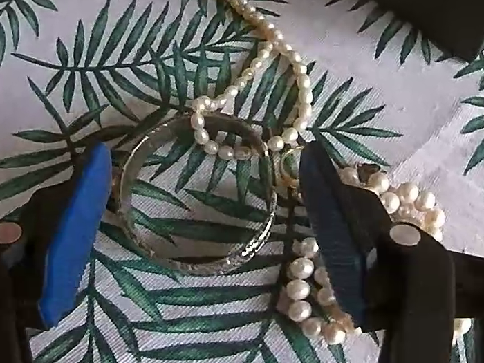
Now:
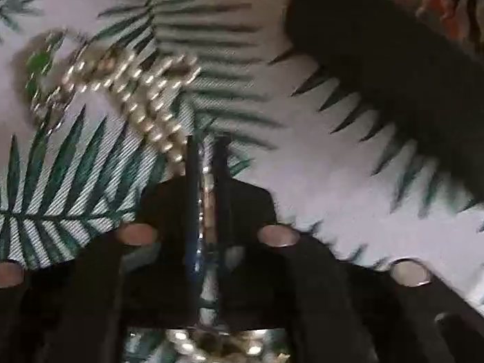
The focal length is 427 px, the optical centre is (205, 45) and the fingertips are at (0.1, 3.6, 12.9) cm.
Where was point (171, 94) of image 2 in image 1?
out of view
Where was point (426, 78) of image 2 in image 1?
out of view
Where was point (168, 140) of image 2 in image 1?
[199, 13]
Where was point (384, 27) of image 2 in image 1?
out of view
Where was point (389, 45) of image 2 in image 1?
out of view
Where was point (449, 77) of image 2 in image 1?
out of view
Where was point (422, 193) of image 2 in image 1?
[400, 46]
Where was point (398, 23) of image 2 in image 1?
out of view
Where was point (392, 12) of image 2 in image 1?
out of view
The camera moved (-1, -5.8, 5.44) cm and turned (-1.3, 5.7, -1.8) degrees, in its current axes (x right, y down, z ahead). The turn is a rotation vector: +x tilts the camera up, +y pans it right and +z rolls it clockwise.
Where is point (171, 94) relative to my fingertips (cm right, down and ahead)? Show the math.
Match in image 1: out of view, so can't triangulate
Depth ≈ 17.4 cm
Right of the camera = (x − centre x) × depth / focal length = (171 − 205) × 17.4 / 427 = -1.4 cm
Down from the camera = (y − centre y) × depth / focal length = (94 − 45) × 17.4 / 427 = 2.0 cm
From the fingertips = (right, down, depth) − fingertips = (-1.4, 2.0, 17.4) − (0.1, 3.6, 12.9) = (-1.5, -1.6, 4.5) cm
Would the fingertips close on that exact spot? no
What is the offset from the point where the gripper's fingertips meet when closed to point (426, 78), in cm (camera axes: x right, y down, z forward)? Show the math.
Match in image 1: out of view, so can't triangulate
Depth ≈ 13.4 cm
Right of the camera ≈ 7.7 cm
Down from the camera ≈ 1.1 cm
From the fingertips = (right, down, depth) − fingertips = (7.7, 1.1, 13.4) − (0.1, 3.6, 12.9) = (7.6, -2.5, 0.5) cm
Would the fingertips close on that exact spot? no
